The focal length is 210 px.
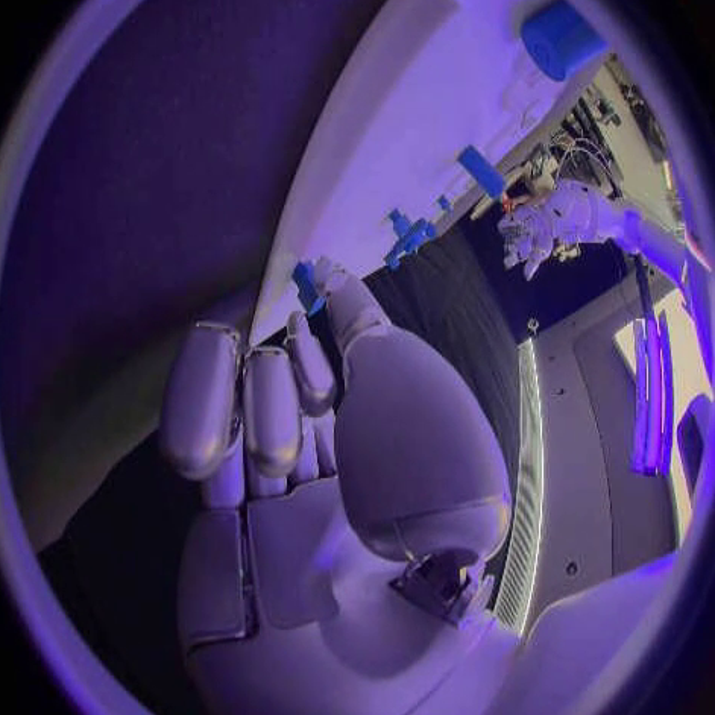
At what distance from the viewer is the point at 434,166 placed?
10.7 cm

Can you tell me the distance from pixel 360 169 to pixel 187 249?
7.1 cm

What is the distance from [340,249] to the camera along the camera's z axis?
0.406 ft

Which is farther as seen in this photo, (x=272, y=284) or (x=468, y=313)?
(x=468, y=313)

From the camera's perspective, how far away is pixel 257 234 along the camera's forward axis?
0.084 metres

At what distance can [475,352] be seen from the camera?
131.5 centimetres

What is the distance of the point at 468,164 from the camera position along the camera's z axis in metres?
0.114

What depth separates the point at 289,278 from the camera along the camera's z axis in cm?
13.3

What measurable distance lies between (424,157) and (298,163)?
6.8 cm

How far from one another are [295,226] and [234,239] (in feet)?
0.093

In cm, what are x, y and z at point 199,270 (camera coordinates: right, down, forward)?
(-6.9, -3.1, 7.1)

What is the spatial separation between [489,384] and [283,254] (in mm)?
1586

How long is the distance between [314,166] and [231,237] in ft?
0.141

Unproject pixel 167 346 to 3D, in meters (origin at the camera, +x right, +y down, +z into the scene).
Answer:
(-0.105, -0.005, 0.084)

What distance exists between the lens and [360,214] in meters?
0.101

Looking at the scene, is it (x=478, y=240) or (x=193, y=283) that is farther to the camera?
(x=478, y=240)

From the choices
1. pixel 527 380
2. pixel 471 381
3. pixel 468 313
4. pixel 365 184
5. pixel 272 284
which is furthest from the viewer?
pixel 527 380

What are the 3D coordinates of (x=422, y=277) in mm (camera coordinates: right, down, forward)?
(401, -395, 1181)

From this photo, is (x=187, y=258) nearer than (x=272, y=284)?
Yes

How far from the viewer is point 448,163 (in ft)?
0.383

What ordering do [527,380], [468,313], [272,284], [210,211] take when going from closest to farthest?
[210,211] → [272,284] → [468,313] → [527,380]

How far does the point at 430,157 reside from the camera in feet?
0.300

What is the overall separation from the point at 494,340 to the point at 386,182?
2055 mm
